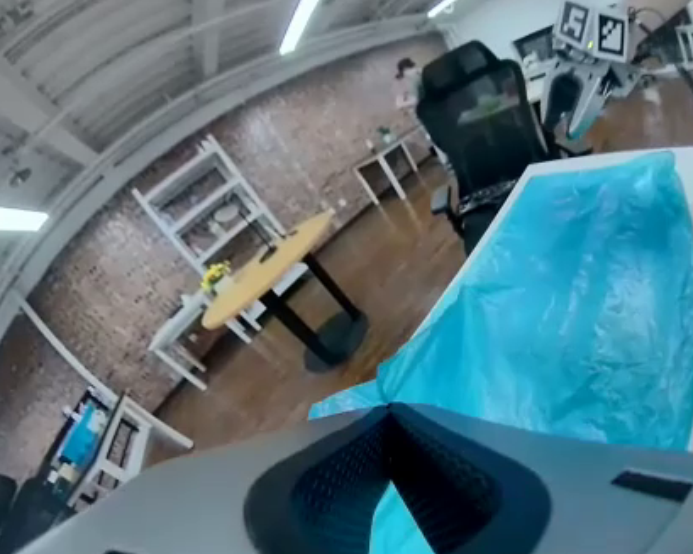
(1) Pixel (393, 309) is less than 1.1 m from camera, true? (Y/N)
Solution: N
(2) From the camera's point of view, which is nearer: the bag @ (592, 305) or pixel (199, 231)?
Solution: That's the bag @ (592, 305).
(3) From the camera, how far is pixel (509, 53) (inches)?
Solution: The depth is 140.4 in.
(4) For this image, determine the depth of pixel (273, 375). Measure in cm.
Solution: About 200.5 cm from the camera.
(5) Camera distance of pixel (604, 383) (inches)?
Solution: Looks like 5.3 in.
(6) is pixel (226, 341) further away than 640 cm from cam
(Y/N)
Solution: N
